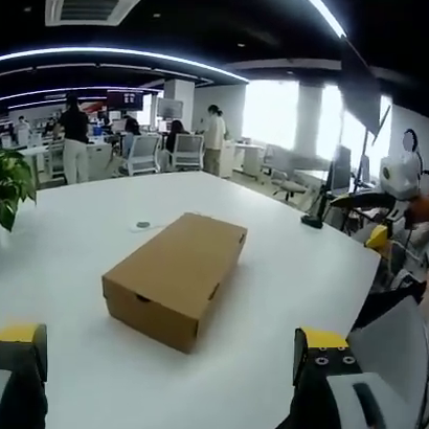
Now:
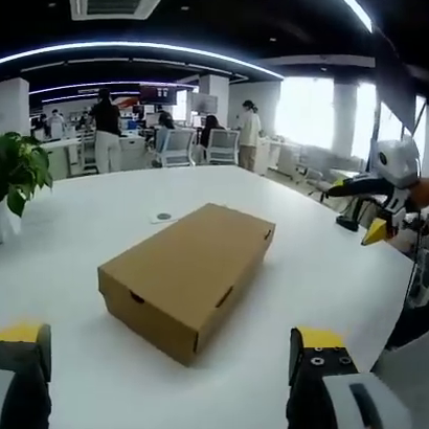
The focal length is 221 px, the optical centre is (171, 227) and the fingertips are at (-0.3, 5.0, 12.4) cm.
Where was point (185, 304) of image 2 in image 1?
[183, 300]
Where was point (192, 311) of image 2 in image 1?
[190, 304]
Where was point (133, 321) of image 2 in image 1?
[133, 320]
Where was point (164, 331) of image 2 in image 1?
[166, 324]
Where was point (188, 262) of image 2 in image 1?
[179, 266]
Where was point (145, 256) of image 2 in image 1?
[142, 263]
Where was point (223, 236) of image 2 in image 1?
[205, 243]
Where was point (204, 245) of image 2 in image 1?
[190, 251]
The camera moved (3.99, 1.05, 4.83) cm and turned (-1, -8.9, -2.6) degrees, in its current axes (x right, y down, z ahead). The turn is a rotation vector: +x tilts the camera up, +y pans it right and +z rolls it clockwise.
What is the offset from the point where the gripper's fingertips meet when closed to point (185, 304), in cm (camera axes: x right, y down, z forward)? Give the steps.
In image 1: (183, 300)
Lens distortion: small
With the camera's turn undone = (183, 300) rotated by (1, 8.9, 2.6) degrees = (215, 298)
Disparity in x = 215 - 185 = 30 px
Pixels from centre = 215 - 171 = 44 px
Depth = (focal length * move right - pixels from centre * move ahead) / disparity = (221 * 3.99 - 44 * 4.83) / 30 = (881.79 - 212.52) / 30 = 669.27 / 30 = 22.3 cm
Right of the camera: about 1.5 cm
Down from the camera: about 8.2 cm
From the fingertips = (right, down, depth) - fingertips = (1.5, 8.2, 22.3) - (-0.3, 5.0, 12.4) = (1.8, 3.2, 9.9) cm
Between the fingers? no
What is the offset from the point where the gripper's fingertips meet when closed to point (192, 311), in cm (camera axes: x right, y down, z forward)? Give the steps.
In image 1: (190, 304)
Lens distortion: small
With the camera's turn undone = (190, 304) rotated by (1, 8.9, 2.6) degrees = (222, 303)
Disparity in x = 222 - 192 = 30 px
Pixels from centre = 222 - 171 = 51 px
Depth = (focal length * move right - pixels from centre * move ahead) / disparity = (221 * 3.99 - 51 * 4.83) / 30 = (881.79 - 246.33) / 30 = 635.46 / 30 = 21.2 cm
Right of the camera: about 2.1 cm
Down from the camera: about 8.5 cm
From the fingertips = (right, down, depth) - fingertips = (2.1, 8.5, 21.2) - (-0.3, 5.0, 12.4) = (2.4, 3.5, 8.8) cm
Between the fingers? no
